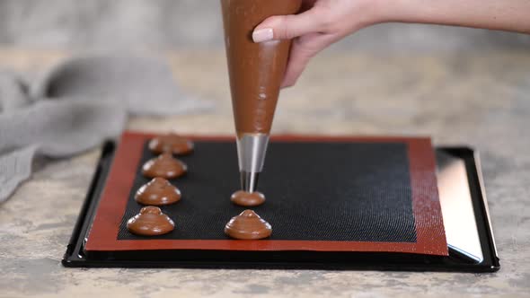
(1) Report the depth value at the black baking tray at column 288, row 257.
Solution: about 1.103 m
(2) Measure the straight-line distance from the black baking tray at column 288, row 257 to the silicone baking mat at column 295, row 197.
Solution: about 0.133 m
